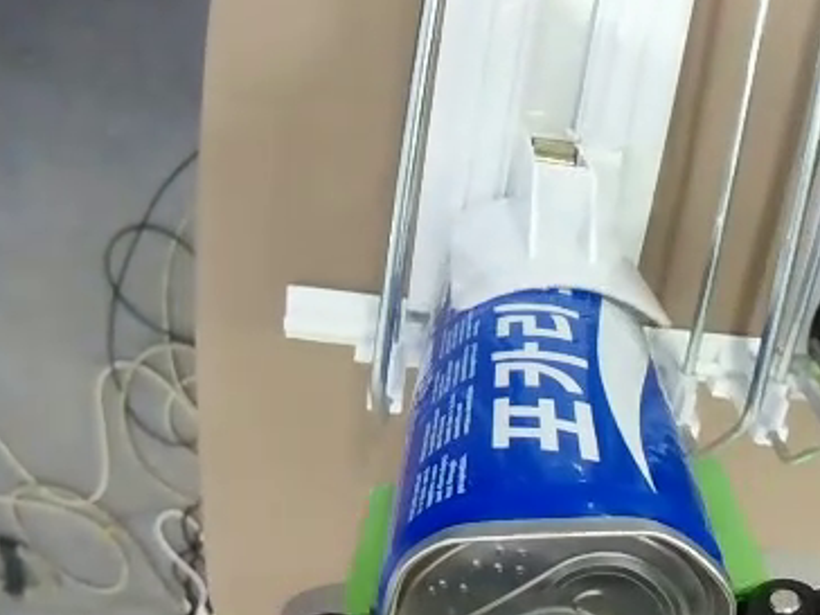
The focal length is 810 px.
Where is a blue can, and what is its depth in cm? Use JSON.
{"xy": [555, 598], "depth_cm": 10.7}
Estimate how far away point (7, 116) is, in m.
1.068
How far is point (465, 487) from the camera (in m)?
0.112
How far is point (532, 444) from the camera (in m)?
0.118
